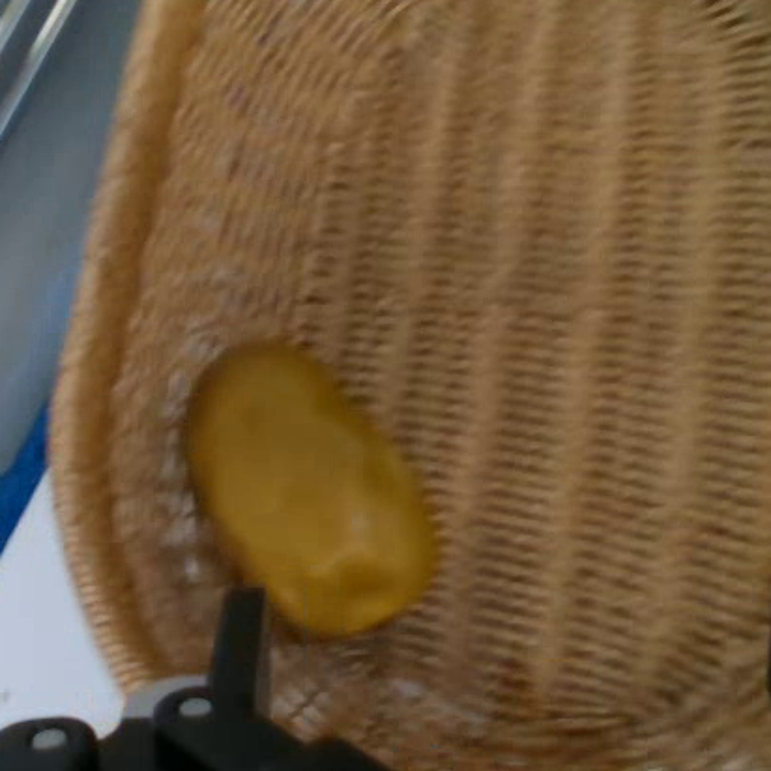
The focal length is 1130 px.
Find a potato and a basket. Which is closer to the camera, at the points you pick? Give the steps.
Potato: at (307, 483), depth ≈ 31.8 cm
Basket: at (601, 309), depth ≈ 37.0 cm
Compare the depths: 31.8 < 37.0
Answer: potato
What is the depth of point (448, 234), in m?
0.387
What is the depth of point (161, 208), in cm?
35.4
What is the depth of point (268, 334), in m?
0.381
